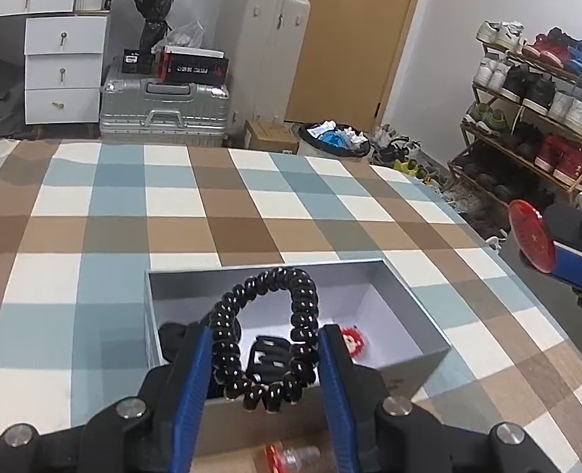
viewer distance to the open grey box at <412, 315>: 26 cm
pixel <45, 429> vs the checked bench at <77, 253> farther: the checked bench at <77, 253>
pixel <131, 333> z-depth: 25 cm
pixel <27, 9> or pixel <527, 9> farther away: pixel <527, 9>
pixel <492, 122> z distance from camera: 146 cm
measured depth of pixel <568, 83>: 115 cm
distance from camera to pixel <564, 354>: 35 cm
